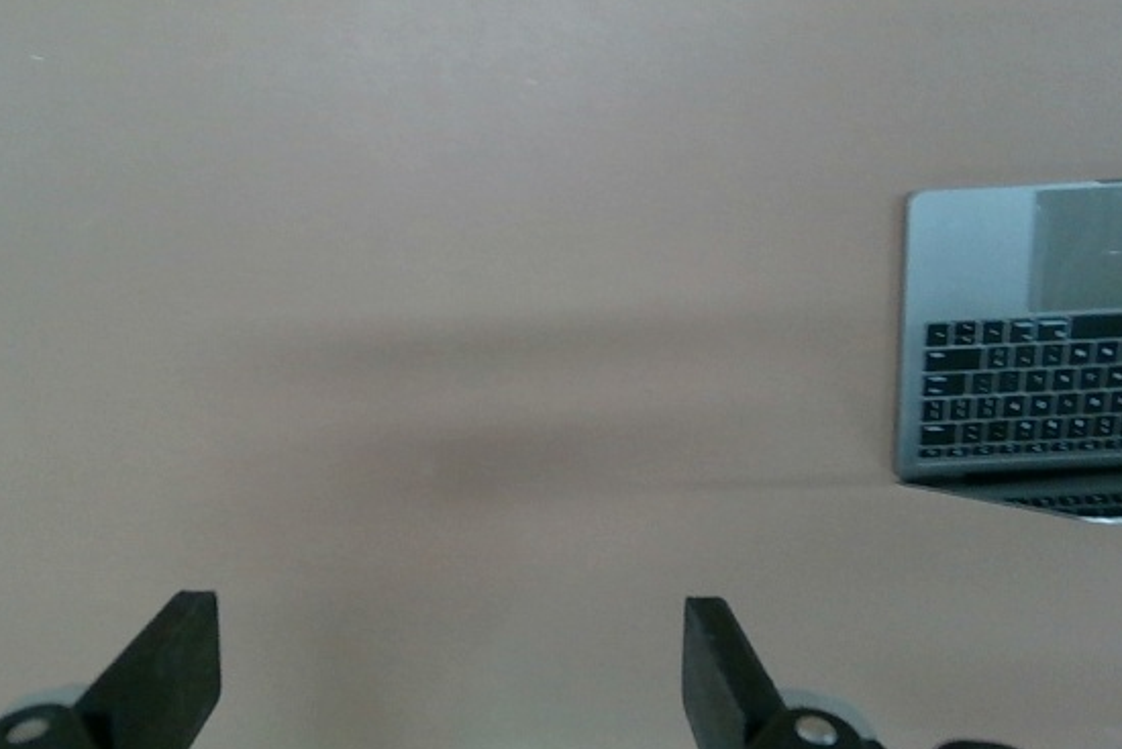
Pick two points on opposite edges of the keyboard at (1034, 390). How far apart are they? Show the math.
Real size ≈ 10.4 cm
Edges: (1034, 317), (1034, 458)
Apparent size = 458 - 317 = 141 px
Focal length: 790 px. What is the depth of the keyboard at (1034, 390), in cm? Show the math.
Distance = focal length · real size / apparent size = 790 · 10.4 / 141 = 58.3 cm
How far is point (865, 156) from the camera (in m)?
0.527
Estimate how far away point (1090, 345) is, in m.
0.545
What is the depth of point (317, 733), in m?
0.620
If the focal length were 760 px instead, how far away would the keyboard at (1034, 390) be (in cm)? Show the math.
Distance = focal length · real size / apparent size = 760 · 10.4 / 141 = 56.1 cm
